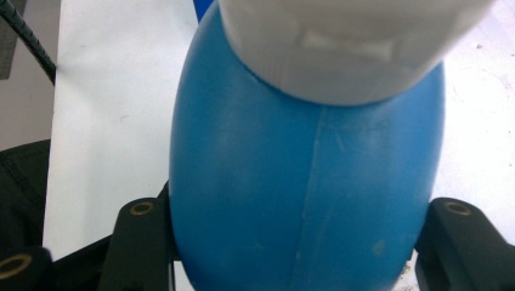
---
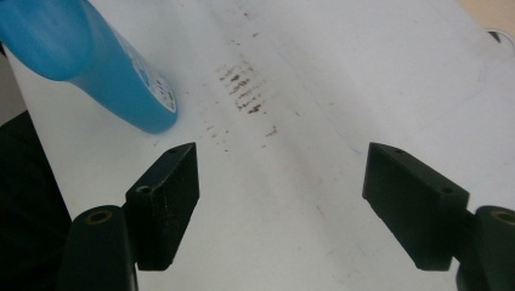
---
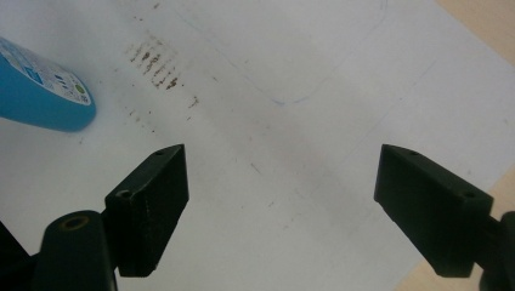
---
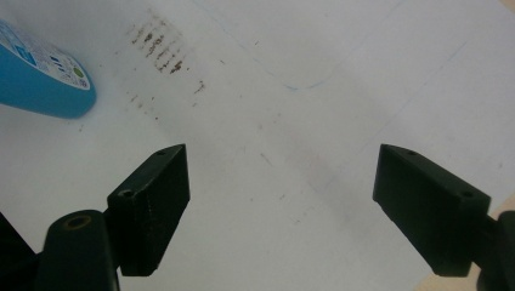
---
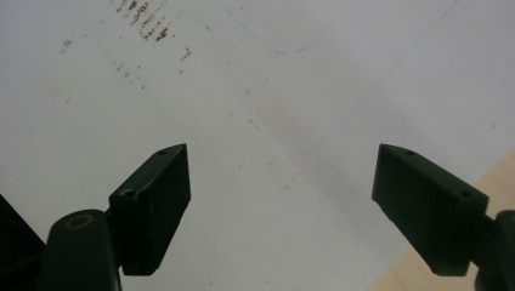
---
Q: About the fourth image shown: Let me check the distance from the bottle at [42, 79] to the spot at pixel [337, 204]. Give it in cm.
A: 27.2 cm
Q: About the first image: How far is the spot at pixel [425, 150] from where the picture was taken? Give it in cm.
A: 6.5 cm
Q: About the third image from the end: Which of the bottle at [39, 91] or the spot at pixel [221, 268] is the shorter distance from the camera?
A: The bottle at [39, 91]
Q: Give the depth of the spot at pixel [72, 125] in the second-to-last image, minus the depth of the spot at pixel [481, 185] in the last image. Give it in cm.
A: 4.5 cm
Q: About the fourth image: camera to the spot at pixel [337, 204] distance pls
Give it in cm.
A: 24.7 cm
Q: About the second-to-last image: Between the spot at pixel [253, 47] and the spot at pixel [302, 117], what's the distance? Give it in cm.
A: 8.7 cm
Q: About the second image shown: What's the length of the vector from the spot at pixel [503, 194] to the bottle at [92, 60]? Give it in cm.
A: 36.8 cm
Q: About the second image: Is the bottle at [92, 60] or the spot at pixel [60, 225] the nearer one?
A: The bottle at [92, 60]
